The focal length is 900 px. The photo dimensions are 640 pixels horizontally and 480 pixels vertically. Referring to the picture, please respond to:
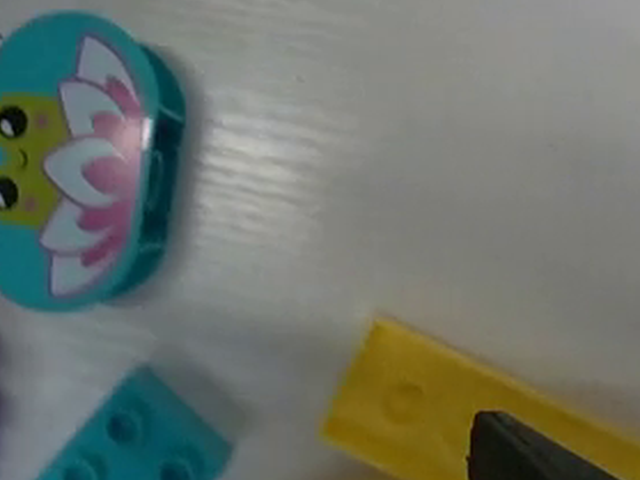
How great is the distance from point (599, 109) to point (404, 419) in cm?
8.3

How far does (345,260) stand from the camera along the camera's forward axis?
0.215 m

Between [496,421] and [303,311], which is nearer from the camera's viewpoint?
[496,421]

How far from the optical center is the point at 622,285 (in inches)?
8.36

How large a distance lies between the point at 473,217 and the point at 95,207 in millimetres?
87

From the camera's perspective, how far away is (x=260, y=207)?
8.47 inches

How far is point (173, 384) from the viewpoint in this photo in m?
0.218

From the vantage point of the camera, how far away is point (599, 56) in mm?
211

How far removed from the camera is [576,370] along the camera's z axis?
0.700 feet

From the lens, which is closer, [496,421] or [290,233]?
[496,421]

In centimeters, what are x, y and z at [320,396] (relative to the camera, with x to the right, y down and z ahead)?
(0.0, 3.8, 21.6)

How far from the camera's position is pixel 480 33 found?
0.212 meters

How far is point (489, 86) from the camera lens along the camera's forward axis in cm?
21.2

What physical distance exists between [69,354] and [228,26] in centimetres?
8.8

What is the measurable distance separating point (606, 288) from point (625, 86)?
0.149 ft

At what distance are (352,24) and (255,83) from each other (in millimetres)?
26

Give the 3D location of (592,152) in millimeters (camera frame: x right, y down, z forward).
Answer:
(61, -19, 212)

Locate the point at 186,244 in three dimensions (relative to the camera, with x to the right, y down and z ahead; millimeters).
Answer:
(-32, 1, 216)

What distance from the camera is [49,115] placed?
0.610ft

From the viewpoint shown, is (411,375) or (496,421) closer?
(496,421)
